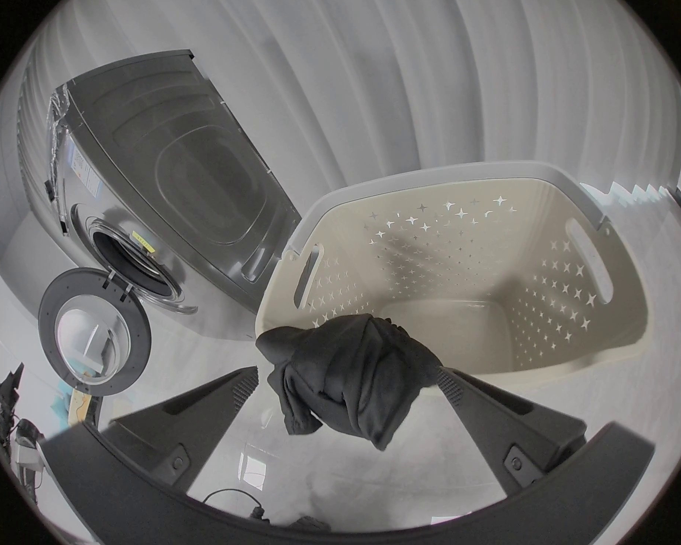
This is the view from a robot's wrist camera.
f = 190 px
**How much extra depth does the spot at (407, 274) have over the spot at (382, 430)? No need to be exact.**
30 cm

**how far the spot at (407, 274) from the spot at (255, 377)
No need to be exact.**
38 cm

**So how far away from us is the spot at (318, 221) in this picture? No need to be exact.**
31 cm

